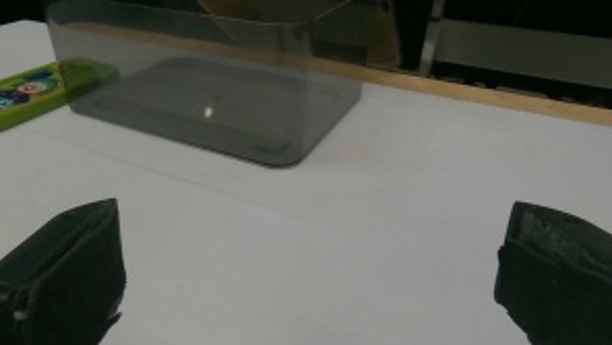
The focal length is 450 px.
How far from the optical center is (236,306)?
0.681 ft

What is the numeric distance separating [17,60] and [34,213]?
316 millimetres

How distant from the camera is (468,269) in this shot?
23.9 centimetres

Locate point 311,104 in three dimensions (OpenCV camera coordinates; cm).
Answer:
(0.3, -4.6, 30.8)

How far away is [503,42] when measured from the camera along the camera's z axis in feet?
5.409

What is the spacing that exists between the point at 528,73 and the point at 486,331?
1675mm

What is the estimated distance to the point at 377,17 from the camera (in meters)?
0.394

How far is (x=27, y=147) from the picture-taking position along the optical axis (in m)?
0.323

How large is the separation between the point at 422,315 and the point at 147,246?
0.146 metres

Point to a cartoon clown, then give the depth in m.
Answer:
[13,96], 0.377 m

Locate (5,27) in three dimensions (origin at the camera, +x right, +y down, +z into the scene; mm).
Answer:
(-418, -202, 597)

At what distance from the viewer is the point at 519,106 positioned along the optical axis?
43.0 cm

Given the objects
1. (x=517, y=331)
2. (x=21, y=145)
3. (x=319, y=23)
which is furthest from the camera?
(x=21, y=145)

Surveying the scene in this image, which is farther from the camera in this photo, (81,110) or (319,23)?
(81,110)

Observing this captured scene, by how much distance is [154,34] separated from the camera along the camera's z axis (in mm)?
299

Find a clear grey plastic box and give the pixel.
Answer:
(226, 54)

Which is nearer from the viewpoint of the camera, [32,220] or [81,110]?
[32,220]

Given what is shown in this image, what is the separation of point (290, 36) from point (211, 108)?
3.11 inches

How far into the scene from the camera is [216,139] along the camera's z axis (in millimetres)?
321
